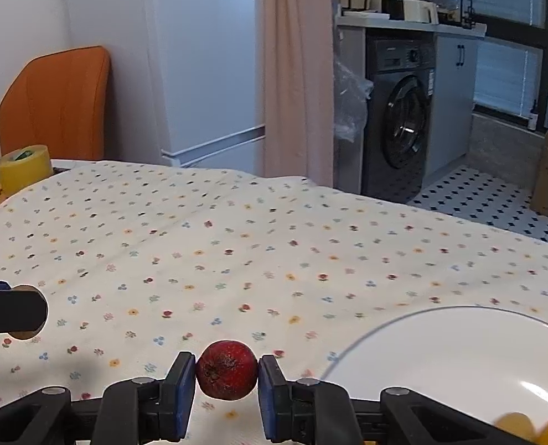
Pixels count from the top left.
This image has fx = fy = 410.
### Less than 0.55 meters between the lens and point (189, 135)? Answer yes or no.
no

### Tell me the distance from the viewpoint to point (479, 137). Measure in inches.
93.9 inches

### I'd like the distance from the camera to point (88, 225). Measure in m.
0.395 meters

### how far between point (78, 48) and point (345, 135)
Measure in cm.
92.9 centimeters

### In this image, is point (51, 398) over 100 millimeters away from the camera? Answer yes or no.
no

